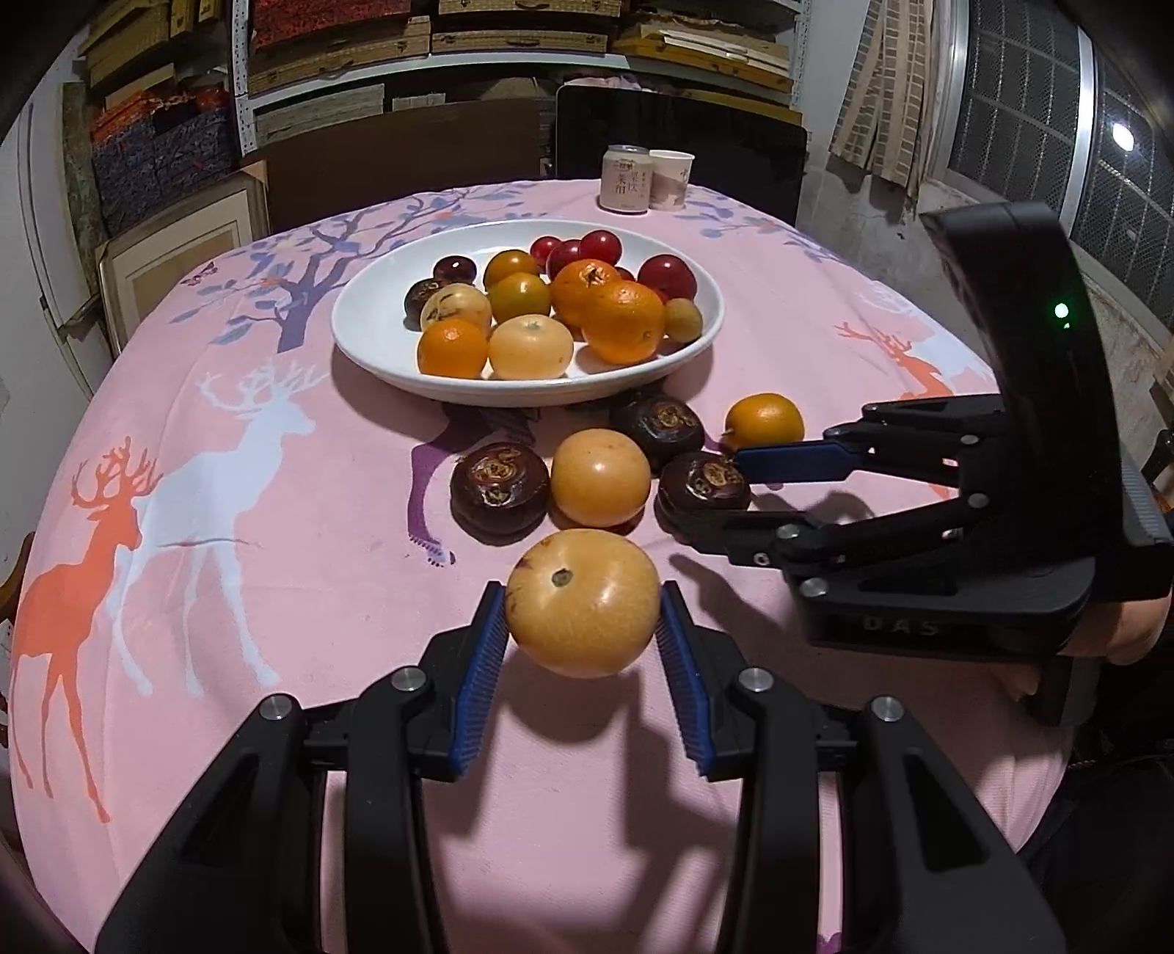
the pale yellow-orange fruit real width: 1.5 inches.
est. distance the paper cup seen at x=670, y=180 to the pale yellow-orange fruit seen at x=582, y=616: 23.7 inches.
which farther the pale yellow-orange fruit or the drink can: The drink can.
